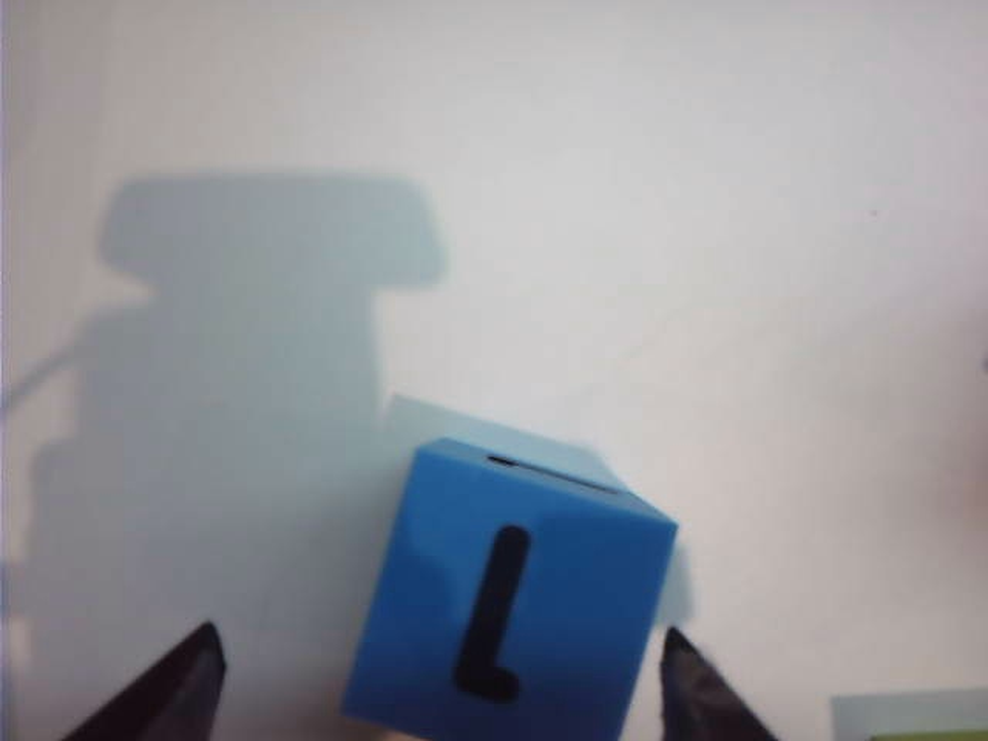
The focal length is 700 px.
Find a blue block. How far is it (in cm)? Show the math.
Location: (513, 610)
Edges: (382, 573), (643, 648)
Span in the image = √((643 − 382)² + (648 − 573)²) = 272 px
True span ≈ 4.9 cm
Distance = focal length × true span ÷ span in the image = 700 × 4.9 ÷ 272 = 12.6 cm
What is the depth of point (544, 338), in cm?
18.1
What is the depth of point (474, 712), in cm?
12.6
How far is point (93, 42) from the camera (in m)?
0.188
